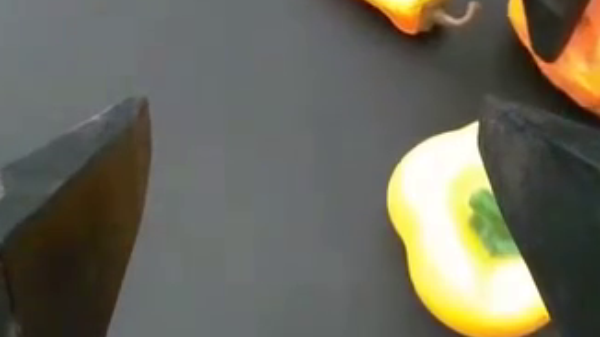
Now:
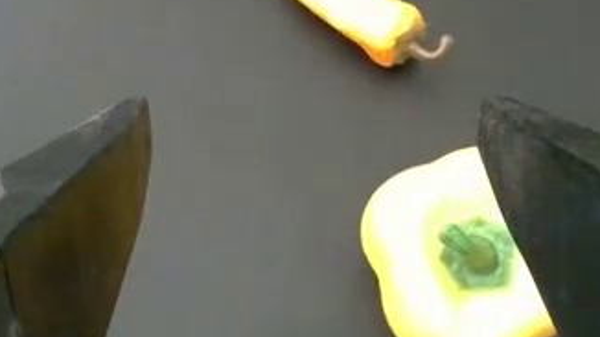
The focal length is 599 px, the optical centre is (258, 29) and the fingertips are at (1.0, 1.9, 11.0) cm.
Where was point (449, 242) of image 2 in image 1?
[479, 207]
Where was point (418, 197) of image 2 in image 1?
[446, 164]
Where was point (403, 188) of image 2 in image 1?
[431, 155]
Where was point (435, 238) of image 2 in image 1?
[464, 204]
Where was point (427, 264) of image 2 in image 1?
[456, 230]
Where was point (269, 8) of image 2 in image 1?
out of view
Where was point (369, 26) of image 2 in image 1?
out of view
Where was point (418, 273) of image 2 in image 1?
[447, 240]
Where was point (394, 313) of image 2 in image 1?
[422, 282]
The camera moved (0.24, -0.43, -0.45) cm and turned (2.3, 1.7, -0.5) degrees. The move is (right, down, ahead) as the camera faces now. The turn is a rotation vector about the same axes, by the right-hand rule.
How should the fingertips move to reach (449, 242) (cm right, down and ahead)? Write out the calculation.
Same point in image 1: (479, 207)
Lens distortion: small
Without the rotation = (479, 207) rotated by (-2.3, -1.7, 0.5) degrees = (460, 233)
Disparity in x = 460 − 449 = 11 px
Pixels from centre = 460 − 258 = 202 px
Depth = (focal length × move right − pixels from centre × move ahead) / disparity = (599 × 0.24 − 202 × (-0.45)) / 11 = (143.76 − (-90.9)) / 11 = 234.66 / 11 = 21.3 cm
Right of the camera = (x − centre x) × depth / focal length = (449 − 258) × 21.3 / 599 = 6.8 cm
Down from the camera = (y − centre y) × depth / focal length = (242 − 29) × 21.3 / 599 = 7.6 cm
From the fingertips = (right, down, depth) − fingertips = (6.8, 7.6, 21.3) − (1.0, 1.9, 11.0) = (5.8, 5.7, 10.3) cm
Would the fingertips close on that exact spot? no
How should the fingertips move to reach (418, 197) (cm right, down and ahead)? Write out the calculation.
Same point in image 1: (446, 164)
Lens distortion: small
Without the rotation = (446, 164) rotated by (-2.3, -1.7, 0.5) degrees = (427, 190)
Disparity in x = 427 − 418 = 9 px, too small to triangulate
Estimated depth ≈ 22.1 cm
Right of the camera = (x − centre x) × depth / focal length = (418 − 258) × 22.1 / 599 = 5.9 cm
Down from the camera = (y − centre y) × depth / focal length = (197 − 29) × 22.1 / 599 = 6.2 cm
From the fingertips = (right, down, depth) − fingertips = (5.9, 6.2, 22.1) − (1.0, 1.9, 11.0) = (4.9, 4.3, 11.1) cm
Would the fingertips close on that exact spot? no
